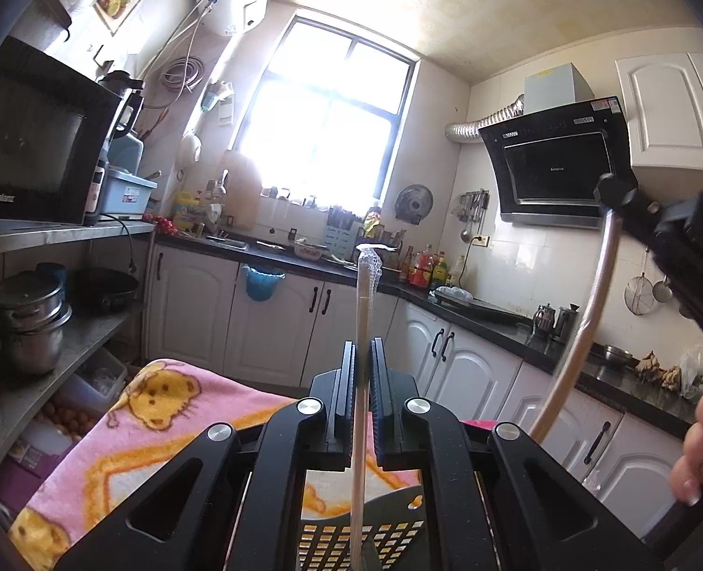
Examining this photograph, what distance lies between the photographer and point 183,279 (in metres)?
1.138

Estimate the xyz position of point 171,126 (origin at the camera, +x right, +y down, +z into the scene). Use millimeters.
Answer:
(-979, -856, 1149)

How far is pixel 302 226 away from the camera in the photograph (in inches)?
71.97

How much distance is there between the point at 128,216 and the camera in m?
0.828

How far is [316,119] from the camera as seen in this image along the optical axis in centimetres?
181.1

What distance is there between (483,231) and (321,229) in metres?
1.081

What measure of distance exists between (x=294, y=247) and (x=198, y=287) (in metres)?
0.712

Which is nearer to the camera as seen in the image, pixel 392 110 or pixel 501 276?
pixel 501 276

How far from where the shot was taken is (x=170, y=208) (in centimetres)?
141.1

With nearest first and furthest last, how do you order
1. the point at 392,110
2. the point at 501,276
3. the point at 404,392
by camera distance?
the point at 404,392 → the point at 501,276 → the point at 392,110

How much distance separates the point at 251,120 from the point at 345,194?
0.873 m

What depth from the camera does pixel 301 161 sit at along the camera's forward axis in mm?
1829

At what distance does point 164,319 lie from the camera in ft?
3.728

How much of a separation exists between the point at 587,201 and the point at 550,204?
231mm

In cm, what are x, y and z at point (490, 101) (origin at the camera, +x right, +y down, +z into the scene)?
(112.1, -149.6, 177.1)

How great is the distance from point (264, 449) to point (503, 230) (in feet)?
6.060

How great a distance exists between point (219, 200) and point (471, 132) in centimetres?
176.0

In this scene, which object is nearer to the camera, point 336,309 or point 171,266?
point 171,266

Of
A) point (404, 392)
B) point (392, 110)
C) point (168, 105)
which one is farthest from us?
point (392, 110)

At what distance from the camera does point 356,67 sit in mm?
1833

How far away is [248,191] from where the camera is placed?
5.412 feet

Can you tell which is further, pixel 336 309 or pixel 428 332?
pixel 336 309

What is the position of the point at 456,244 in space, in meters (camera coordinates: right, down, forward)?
(0.755, -0.297, 1.969)
